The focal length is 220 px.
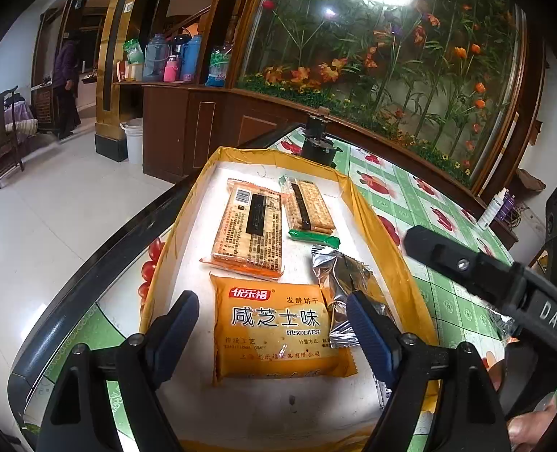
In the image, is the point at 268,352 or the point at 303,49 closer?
the point at 268,352

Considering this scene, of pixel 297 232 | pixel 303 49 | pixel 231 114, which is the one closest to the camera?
pixel 297 232

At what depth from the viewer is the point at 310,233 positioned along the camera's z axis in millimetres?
228

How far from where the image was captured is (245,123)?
1325 millimetres

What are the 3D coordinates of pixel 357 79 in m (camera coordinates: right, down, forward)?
(0.477, -0.875, 1.055)

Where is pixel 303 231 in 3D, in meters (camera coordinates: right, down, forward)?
(0.025, 0.005, 0.228)

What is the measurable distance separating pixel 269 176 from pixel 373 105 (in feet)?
4.06

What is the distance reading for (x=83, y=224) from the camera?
993 millimetres

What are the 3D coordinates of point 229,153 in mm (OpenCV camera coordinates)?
(-63, -94, 272)

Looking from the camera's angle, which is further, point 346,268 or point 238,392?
point 346,268

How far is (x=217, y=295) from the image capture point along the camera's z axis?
0.14 metres

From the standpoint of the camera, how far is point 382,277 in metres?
0.20

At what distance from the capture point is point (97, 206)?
3.761ft

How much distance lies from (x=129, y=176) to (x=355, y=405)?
1.92 m

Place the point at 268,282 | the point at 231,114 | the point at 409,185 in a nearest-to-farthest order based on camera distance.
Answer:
the point at 268,282, the point at 409,185, the point at 231,114

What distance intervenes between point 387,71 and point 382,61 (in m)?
0.07

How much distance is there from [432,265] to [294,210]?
0.528ft

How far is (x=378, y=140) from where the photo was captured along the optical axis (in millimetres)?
1166

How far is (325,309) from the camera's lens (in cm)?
15.4

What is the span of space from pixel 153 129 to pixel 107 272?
5.174ft

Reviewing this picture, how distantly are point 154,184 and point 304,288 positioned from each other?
1652 mm

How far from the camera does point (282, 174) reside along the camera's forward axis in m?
0.29

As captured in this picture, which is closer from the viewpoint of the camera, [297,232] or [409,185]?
[297,232]
